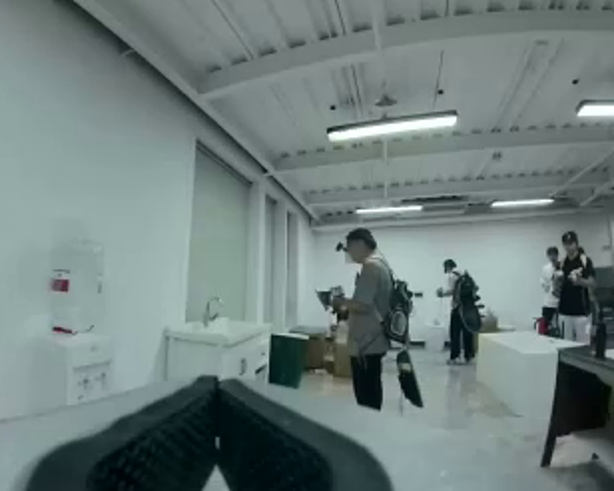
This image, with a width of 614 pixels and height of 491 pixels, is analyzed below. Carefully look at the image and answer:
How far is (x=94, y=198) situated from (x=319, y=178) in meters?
3.830

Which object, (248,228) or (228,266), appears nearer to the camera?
(228,266)

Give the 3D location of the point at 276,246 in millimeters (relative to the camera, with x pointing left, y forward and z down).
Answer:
(485, 4876, 17)

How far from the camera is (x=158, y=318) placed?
1.993 m

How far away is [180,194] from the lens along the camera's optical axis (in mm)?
2297

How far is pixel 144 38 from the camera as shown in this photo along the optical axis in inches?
61.14

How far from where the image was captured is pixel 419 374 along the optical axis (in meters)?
4.250

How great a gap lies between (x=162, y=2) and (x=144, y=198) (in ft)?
4.496

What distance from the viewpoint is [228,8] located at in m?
1.651

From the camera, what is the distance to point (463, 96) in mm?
2858

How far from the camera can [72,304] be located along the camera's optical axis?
3.598 ft

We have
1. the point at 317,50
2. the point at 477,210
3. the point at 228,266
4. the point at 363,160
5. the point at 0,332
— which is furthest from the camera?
the point at 477,210

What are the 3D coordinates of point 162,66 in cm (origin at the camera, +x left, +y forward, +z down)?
(99.3, 182.0, -133.1)

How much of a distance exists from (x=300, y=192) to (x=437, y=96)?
110.22 inches

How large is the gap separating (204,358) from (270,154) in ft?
9.389

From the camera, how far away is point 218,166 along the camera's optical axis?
3271mm

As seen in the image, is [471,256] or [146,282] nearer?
[146,282]

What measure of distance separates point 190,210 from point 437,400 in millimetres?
3222

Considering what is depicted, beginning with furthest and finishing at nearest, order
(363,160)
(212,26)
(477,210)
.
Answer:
(477,210), (363,160), (212,26)

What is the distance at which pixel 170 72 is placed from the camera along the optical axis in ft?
6.254

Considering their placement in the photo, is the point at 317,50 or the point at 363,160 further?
the point at 363,160

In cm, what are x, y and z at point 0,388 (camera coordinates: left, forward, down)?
(129.2, 82.9, 69.2)

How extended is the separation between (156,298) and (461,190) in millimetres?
5010
